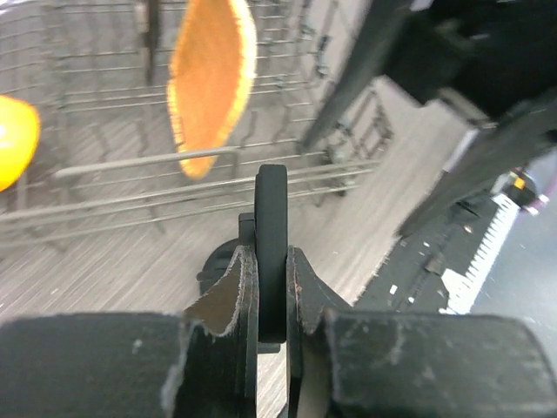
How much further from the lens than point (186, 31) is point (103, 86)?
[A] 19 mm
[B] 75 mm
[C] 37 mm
[B] 75 mm
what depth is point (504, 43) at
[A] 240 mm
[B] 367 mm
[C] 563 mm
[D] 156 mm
[D] 156 mm
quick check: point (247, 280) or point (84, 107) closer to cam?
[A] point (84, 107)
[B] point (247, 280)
[B] point (247, 280)
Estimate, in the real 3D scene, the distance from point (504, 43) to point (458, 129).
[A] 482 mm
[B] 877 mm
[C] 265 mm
[A] 482 mm
